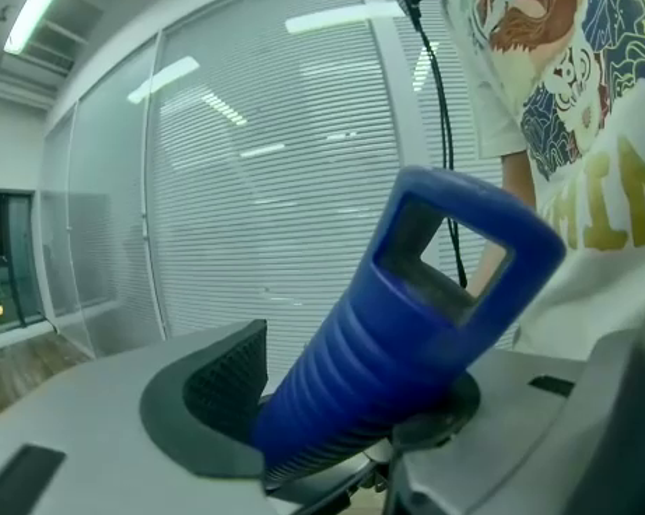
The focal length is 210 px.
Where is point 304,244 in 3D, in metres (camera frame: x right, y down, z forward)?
(-0.072, -0.052, 0.845)

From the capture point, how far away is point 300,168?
78.7 cm

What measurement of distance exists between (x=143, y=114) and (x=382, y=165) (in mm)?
1434

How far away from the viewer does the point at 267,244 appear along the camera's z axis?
2.858 feet

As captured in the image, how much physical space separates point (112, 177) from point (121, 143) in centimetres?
23.9

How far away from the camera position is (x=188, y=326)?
105.0cm

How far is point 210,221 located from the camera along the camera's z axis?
35.53 inches

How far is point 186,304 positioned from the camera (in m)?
1.021

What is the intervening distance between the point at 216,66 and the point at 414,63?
3.221 feet

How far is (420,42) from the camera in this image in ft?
1.883

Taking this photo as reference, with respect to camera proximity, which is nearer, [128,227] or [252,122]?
[252,122]

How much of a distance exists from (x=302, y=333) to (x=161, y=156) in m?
1.186

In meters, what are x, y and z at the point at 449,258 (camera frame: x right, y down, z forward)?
(0.475, 0.015, 0.744)

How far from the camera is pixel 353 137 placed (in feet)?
2.399

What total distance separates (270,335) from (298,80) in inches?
45.31

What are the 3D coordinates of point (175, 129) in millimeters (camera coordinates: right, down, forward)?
(-791, -664, 843)

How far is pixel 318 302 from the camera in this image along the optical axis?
882mm

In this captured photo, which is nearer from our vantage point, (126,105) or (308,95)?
(308,95)

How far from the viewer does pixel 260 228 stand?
864 mm

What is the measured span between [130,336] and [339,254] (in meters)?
1.595

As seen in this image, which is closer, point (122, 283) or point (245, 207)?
point (245, 207)
